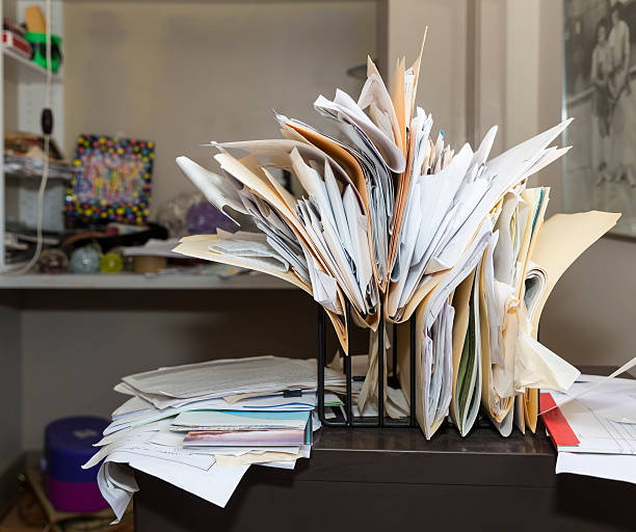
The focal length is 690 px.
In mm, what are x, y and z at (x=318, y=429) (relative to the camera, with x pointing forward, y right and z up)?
(667, 1, -158)

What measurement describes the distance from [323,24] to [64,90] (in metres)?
0.94

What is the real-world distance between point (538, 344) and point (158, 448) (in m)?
0.35

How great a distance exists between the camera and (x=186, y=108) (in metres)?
2.43

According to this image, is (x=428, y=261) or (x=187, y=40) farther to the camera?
(x=187, y=40)

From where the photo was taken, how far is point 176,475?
582 millimetres

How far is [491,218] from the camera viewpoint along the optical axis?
2.02 ft

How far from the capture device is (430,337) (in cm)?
65

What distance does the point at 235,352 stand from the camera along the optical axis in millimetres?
2441

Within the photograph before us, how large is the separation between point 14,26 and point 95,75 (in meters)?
0.41

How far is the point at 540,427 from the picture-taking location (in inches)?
26.4

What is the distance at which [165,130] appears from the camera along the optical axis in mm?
2432

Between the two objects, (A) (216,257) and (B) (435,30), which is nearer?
(A) (216,257)

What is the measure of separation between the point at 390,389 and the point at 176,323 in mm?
1758

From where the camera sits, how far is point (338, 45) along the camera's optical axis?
95.2 inches

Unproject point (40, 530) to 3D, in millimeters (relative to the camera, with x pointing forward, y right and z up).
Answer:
(2084, -838, -798)

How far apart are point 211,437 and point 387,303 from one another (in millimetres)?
200

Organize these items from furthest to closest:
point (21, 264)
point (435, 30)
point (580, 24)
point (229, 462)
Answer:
1. point (21, 264)
2. point (435, 30)
3. point (580, 24)
4. point (229, 462)

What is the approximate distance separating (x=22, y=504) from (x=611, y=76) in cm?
210

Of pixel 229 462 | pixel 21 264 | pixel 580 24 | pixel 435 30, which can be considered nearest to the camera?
pixel 229 462

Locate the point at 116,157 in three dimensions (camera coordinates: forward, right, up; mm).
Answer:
(2373, -691, 373)

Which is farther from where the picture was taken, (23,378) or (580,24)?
(23,378)

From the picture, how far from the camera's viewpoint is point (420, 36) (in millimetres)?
1708
